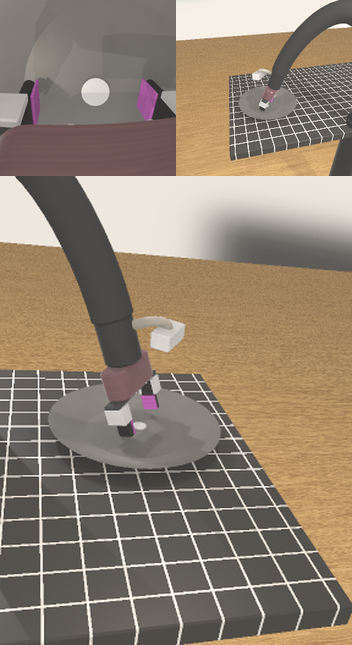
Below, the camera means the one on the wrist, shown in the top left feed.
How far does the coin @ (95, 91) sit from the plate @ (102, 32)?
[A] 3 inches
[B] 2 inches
[B] 2 inches
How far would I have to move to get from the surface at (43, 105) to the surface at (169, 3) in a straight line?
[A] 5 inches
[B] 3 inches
[A] 5 inches
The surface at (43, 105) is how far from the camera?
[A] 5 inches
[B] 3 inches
[A] 5 inches
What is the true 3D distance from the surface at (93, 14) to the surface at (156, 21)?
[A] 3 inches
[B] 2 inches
[B] 2 inches
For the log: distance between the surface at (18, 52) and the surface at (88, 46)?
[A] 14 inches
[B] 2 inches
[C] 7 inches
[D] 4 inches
[B] 2 inches
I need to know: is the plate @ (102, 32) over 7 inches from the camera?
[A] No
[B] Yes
[A] No
